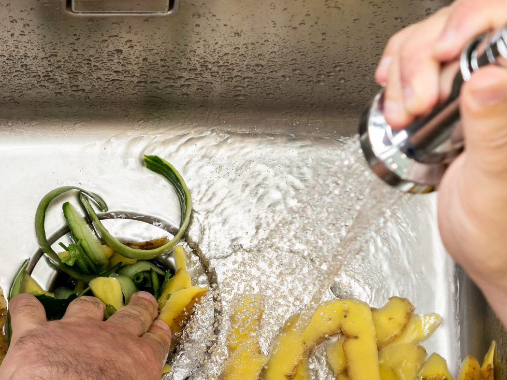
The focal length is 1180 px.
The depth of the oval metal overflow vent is 72 cm.
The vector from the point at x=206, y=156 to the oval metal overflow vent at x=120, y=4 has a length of 15 cm.
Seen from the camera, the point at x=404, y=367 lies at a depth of 77 cm.
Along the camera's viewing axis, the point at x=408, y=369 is 77 cm out.
